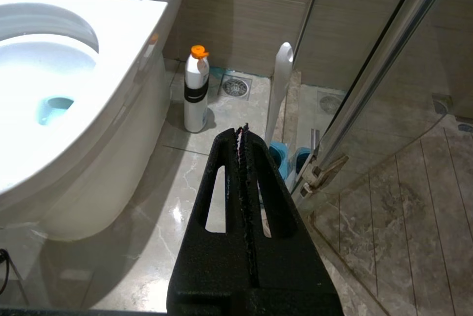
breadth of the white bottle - 6.1 cm
